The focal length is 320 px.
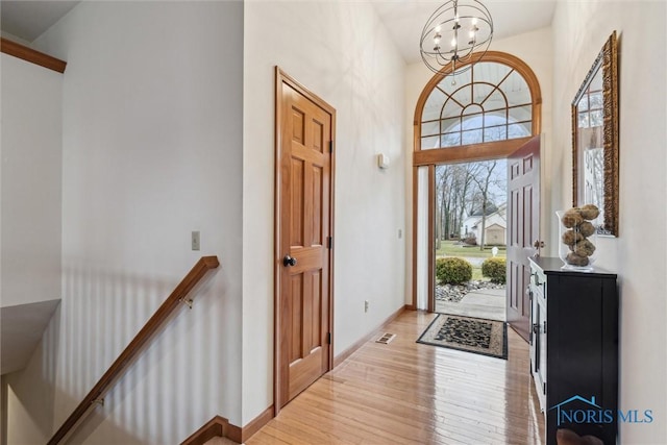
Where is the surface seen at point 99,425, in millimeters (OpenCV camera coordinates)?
(-1920, 1667, 2592)

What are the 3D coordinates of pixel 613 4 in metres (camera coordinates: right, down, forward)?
(1.46, -1.13, 1.64)

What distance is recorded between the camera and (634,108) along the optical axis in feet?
4.40

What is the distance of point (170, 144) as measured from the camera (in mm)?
2113

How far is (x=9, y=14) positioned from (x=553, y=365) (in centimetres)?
512

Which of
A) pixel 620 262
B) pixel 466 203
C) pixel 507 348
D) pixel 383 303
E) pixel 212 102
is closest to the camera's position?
pixel 620 262

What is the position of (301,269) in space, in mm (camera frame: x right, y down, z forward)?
(-233, 344, 2316)

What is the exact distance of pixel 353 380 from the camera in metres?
2.51

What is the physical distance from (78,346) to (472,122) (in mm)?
4903

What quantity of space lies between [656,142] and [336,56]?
231 cm

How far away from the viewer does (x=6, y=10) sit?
2938 mm

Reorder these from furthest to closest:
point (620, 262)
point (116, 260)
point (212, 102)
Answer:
point (116, 260), point (212, 102), point (620, 262)

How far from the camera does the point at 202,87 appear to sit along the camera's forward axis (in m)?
1.95

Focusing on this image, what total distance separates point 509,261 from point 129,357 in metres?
4.05

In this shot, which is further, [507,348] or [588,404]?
[507,348]

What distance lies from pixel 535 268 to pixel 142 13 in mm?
3247

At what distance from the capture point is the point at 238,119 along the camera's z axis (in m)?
1.80

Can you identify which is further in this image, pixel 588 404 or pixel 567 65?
pixel 567 65

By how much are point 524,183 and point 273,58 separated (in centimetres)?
299

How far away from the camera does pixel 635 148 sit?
1323 mm

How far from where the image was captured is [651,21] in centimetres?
119

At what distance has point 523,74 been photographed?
388 centimetres
